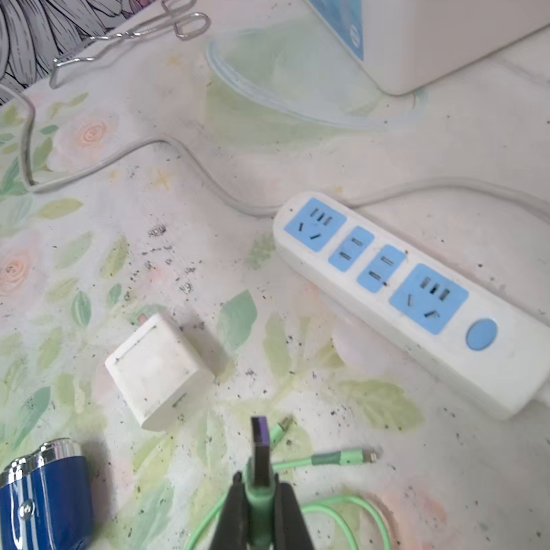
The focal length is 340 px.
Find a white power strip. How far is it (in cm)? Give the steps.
Pixel: (416, 303)
Edges: (390, 339), (438, 261)
Size in the image = sqrt((438 - 390)^2 + (339 - 261)^2) = 92 px
Physical size ≈ 5.5 cm
Depth = focal length * physical size / size in the image = 340 * 5.5 / 92 = 20.3 cm
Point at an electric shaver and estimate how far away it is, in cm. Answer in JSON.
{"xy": [44, 512], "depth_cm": 21.1}
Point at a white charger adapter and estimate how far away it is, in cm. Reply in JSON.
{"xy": [161, 370], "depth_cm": 23.4}
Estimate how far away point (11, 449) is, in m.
0.270
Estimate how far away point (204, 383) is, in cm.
24.4
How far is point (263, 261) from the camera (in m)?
0.281
